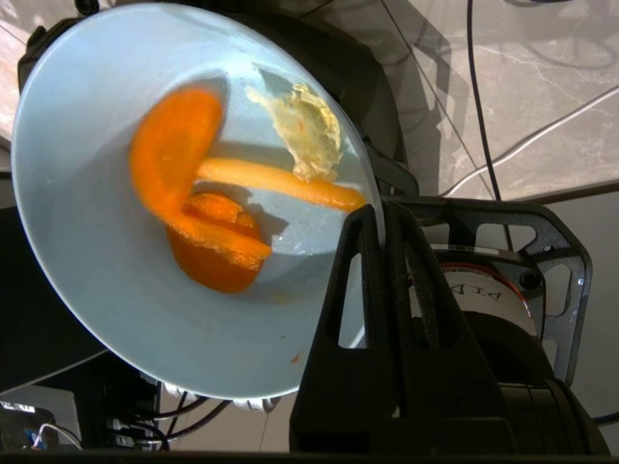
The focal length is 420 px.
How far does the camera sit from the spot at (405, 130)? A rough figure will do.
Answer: About 74 cm
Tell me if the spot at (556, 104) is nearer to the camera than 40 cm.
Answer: No
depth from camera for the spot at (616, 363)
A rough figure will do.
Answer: About 58 cm
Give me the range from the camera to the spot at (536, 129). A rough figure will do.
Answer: About 67 cm
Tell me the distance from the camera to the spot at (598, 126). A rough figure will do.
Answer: About 64 cm
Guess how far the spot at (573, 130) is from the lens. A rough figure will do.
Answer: About 66 cm
